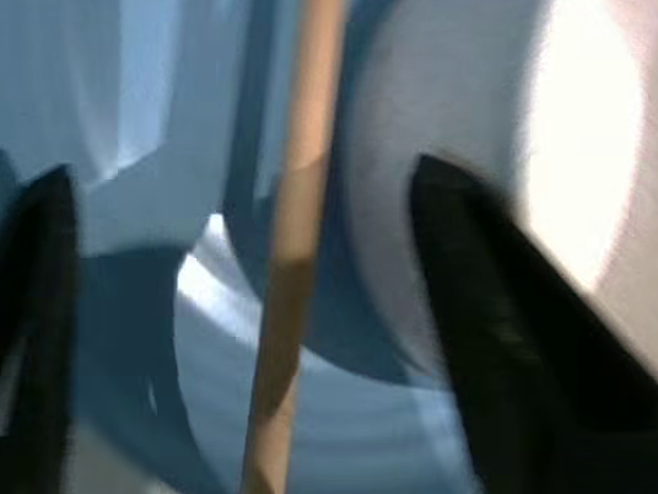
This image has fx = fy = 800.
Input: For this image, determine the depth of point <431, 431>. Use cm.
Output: About 18.7 centimeters from the camera.
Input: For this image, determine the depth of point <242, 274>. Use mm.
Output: Close to 154 millimeters.
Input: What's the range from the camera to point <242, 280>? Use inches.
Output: Estimated at 6.0 inches.
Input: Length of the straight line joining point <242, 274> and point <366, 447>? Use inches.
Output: The distance is about 1.9 inches.
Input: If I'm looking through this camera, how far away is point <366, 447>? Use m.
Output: I'd say 0.175 meters.
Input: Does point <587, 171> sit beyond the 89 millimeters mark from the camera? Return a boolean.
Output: true
